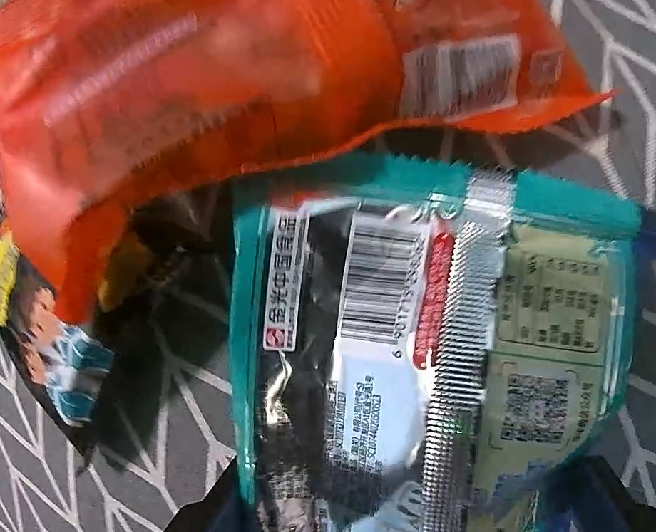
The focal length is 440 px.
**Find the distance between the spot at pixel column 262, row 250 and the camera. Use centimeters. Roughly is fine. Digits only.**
9

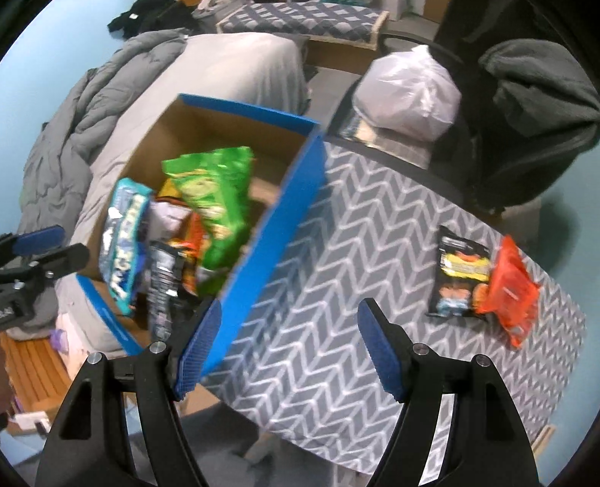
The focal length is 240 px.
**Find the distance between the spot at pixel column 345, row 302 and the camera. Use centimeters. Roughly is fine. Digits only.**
27

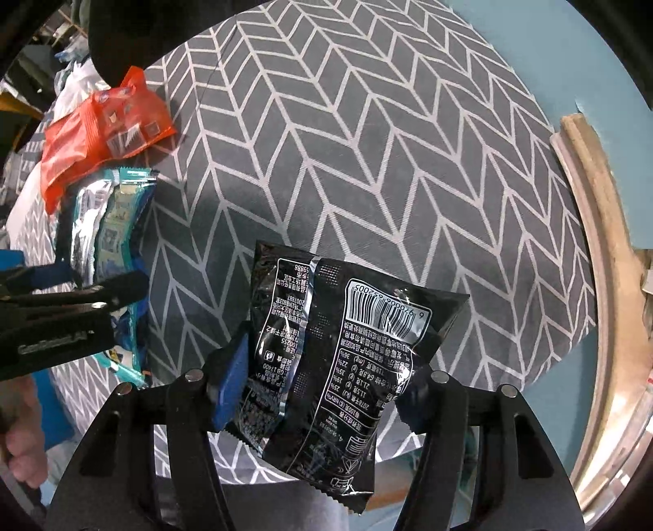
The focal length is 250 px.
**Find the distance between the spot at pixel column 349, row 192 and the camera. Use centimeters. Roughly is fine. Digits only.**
14

